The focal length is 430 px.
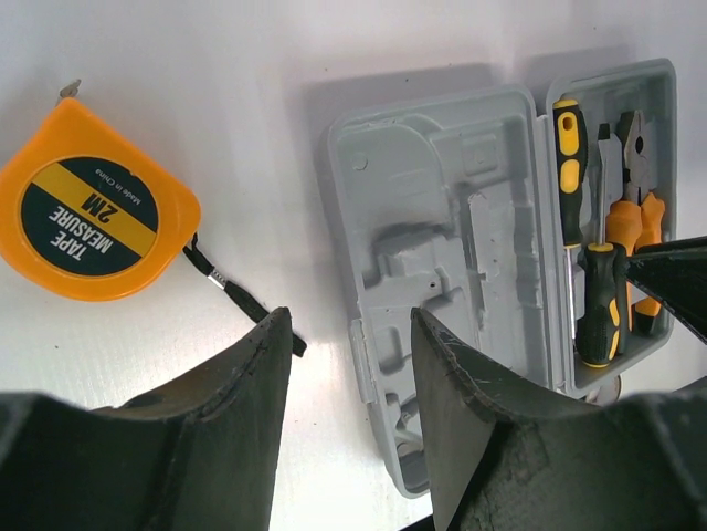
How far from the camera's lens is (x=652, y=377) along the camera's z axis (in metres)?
0.36

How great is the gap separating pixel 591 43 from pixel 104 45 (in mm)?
270

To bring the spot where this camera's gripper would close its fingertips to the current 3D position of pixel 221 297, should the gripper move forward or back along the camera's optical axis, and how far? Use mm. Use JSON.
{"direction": "forward", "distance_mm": 41}

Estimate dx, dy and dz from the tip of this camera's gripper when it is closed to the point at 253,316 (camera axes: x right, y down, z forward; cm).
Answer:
(-4.5, 0.5, 4.7)

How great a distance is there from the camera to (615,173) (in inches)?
10.54

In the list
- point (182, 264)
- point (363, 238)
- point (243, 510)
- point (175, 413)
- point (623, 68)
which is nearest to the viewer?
point (175, 413)

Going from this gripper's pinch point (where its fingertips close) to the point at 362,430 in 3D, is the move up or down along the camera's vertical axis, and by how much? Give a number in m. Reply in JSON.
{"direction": "down", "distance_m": 0.072}

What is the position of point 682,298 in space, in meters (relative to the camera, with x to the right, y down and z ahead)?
(0.173, 0.017, 0.226)

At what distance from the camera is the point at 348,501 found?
0.24 m

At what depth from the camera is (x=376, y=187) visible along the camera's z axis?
0.21m

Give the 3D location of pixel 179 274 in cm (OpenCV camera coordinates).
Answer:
(-7.5, 0.4, 18.0)

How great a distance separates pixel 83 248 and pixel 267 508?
105 mm

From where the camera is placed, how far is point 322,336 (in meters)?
0.22

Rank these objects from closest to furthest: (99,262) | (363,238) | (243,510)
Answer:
1. (243,510)
2. (99,262)
3. (363,238)

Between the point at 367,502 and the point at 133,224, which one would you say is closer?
the point at 133,224

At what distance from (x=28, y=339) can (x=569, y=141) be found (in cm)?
26.8

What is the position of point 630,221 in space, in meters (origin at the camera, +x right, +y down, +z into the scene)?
(0.175, -0.028, 0.272)

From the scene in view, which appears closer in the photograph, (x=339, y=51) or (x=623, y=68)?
(x=339, y=51)

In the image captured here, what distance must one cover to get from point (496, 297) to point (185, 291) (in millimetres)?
171

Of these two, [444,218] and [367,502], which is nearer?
[444,218]

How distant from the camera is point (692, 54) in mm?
313

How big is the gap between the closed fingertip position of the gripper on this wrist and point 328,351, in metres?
0.07

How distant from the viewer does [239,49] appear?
6.94 inches

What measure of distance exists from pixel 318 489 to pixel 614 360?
0.716 ft

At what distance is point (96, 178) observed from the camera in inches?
5.70

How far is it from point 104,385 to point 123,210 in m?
0.08

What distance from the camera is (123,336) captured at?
0.17m
